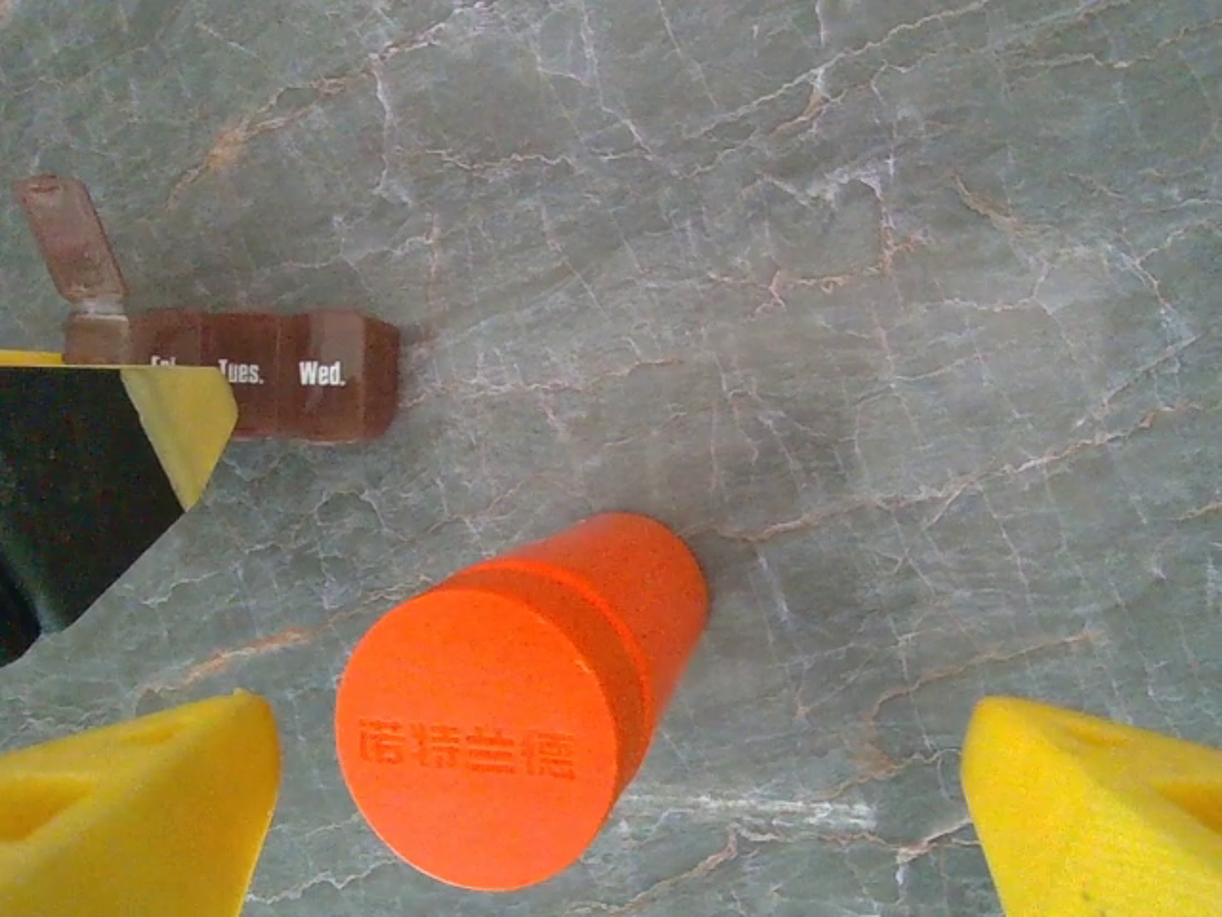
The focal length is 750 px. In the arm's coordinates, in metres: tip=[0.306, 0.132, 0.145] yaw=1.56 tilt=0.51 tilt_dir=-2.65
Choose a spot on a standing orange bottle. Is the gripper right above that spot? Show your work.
Standing orange bottle: pixel (499, 747)
Spot straight below the gripper: (735, 567)
Error right in the image ≈ -0.026 m
Error up in the image ≈ -0.013 m
Image right, in the arm's axes = (cos(yaw), sin(yaw)) = (cos(1.56), sin(1.56)) = (0.011, 1.000)
Image up, in the arm's axes = (-sin(yaw), cos(yaw)) = (-1.000, 0.011)
Move = error right * image right + error up * image up = -0.026 * (0.011, 1.000) + (-0.013) * (-1.000, 0.011) = (0.013, -0.026) m
Target = tip + move = (0.306, 0.132) + (0.013, -0.026) = (0.319, 0.106) m
Length of the move = sqrt(0.013^2 + (-0.026)^2) = 0.029 m
Lined up (within 0.02 m)? 0.029 >= 0.02, so no
